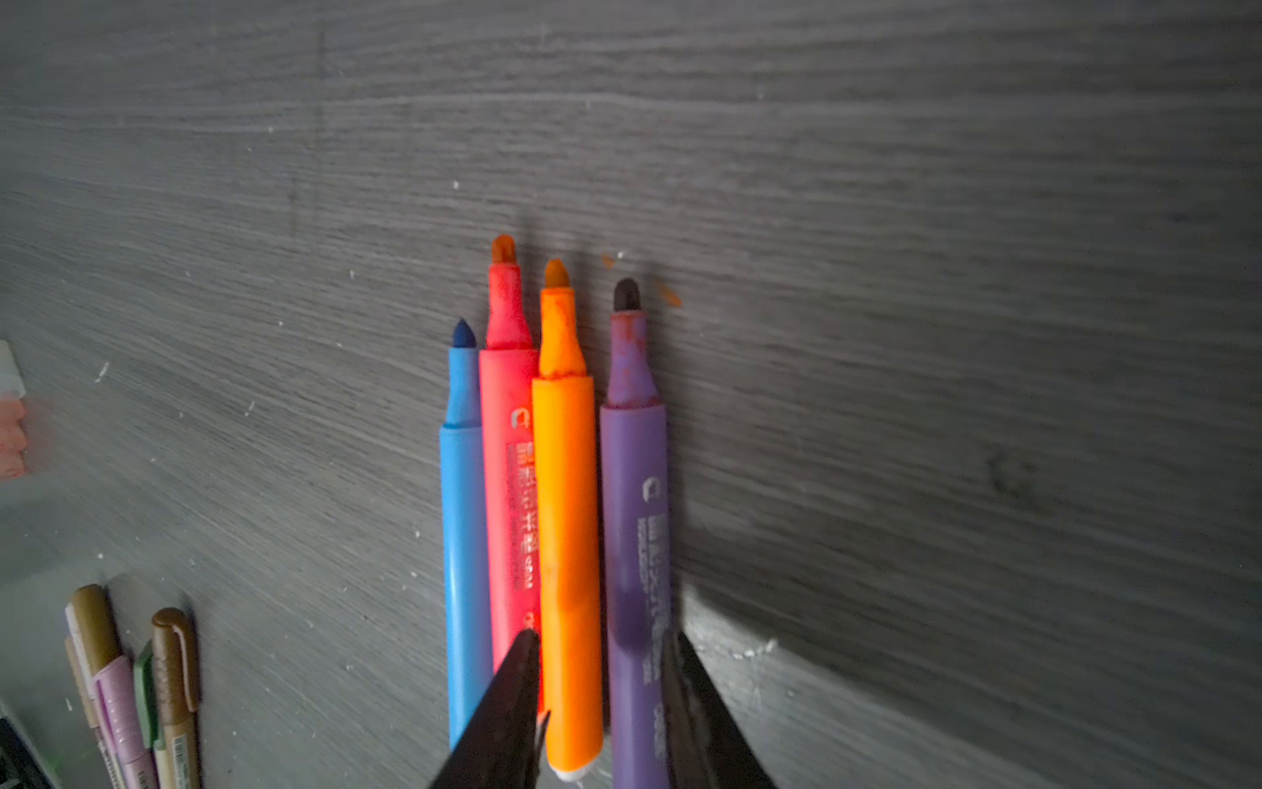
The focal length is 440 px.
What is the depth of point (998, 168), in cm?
7.6
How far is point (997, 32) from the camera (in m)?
0.074
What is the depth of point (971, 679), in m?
0.086
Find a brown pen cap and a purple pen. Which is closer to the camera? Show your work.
Brown pen cap: pixel (177, 686), depth ~ 23.5 cm
Purple pen: pixel (633, 412), depth ~ 10.0 cm
Compare the depths: 10.0 < 23.5
Closer to the camera: purple pen
